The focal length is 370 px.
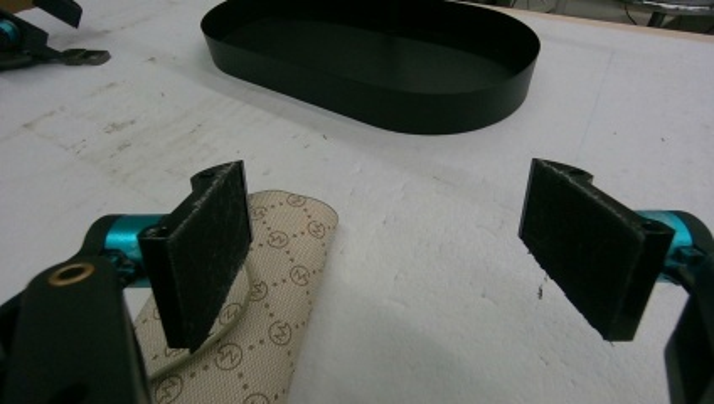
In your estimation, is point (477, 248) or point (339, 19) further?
point (339, 19)

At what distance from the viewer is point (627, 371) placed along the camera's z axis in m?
0.13

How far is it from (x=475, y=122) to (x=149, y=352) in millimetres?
208

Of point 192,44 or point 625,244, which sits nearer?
point 625,244

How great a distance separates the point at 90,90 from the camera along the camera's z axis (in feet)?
1.01

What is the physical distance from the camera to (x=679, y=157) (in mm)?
208

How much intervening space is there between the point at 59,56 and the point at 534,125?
422 millimetres

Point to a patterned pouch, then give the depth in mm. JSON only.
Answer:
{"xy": [253, 310], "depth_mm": 127}

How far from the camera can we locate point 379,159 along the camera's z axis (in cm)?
22.1

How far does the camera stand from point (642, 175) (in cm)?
20.0

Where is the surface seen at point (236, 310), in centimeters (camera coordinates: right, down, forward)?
(-3.9, 3.6, 11.9)

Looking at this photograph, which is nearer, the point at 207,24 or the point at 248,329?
the point at 248,329

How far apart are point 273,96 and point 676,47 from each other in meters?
0.33

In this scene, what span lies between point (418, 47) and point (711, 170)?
225mm

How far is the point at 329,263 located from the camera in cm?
17.0

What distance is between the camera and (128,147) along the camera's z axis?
0.803 ft

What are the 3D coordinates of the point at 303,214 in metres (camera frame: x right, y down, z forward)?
(-0.023, 0.006, 0.161)

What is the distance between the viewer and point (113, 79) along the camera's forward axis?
32.0 cm
